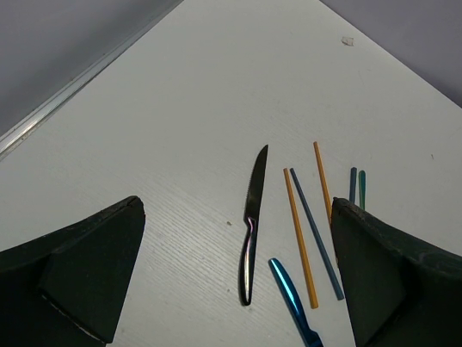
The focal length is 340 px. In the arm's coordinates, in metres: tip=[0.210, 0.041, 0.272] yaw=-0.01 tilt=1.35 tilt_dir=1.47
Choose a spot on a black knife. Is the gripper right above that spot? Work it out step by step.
Black knife: at (257, 176)
Going straight down, the gripper lands at: (155, 278)
Error right in the picture ≈ 0.120 m
Error up in the picture ≈ 0.138 m
Picture right, in the arm's axes = (cos(yaw), sin(yaw)) = (cos(-0.01), sin(-0.01)) = (1.000, -0.010)
Picture up, in the arm's axes = (-sin(yaw), cos(yaw)) = (0.010, 1.000)
Move = error right * picture right + error up * picture up = 0.120 * (1.000, -0.010) + 0.138 * (0.010, 1.000) = (0.121, 0.137) m
New position = tip + move = (0.210, 0.041) + (0.121, 0.137) = (0.331, 0.178) m
Distance to move = sqrt(0.121^2 + 0.137^2) = 0.183 m
Lined up (within 0.02 m)? 0.183 >= 0.02, so no
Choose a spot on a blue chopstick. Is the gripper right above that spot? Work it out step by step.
Blue chopstick: at (318, 238)
Going straight down, the gripper lands at: (155, 278)
Error right in the picture ≈ 0.207 m
Error up in the picture ≈ 0.060 m
Picture right, in the arm's axes = (cos(yaw), sin(yaw)) = (cos(-0.01), sin(-0.01)) = (1.000, -0.010)
Picture up, in the arm's axes = (-sin(yaw), cos(yaw)) = (0.010, 1.000)
Move = error right * picture right + error up * picture up = 0.207 * (1.000, -0.010) + 0.060 * (0.010, 1.000) = (0.208, 0.058) m
New position = tip + move = (0.210, 0.041) + (0.208, 0.058) = (0.418, 0.099) m
Distance to move = sqrt(0.208^2 + 0.058^2) = 0.216 m
Lined up (within 0.02 m)? 0.216 >= 0.02, so no
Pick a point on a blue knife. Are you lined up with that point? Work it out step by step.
Blue knife: at (311, 337)
Going straight down, the gripper lands at: (155, 278)
Error right in the picture ≈ 0.190 m
Error up in the picture ≈ -0.060 m
Picture right, in the arm's axes = (cos(yaw), sin(yaw)) = (cos(-0.01), sin(-0.01)) = (1.000, -0.010)
Picture up, in the arm's axes = (-sin(yaw), cos(yaw)) = (0.010, 1.000)
Move = error right * picture right + error up * picture up = 0.190 * (1.000, -0.010) + (-0.060) * (0.010, 1.000) = (0.189, -0.062) m
New position = tip + move = (0.210, 0.041) + (0.189, -0.062) = (0.399, -0.021) m
Distance to move = sqrt(0.189^2 + (-0.062)^2) = 0.199 m
Lined up (within 0.02 m)? 0.199 >= 0.02, so no
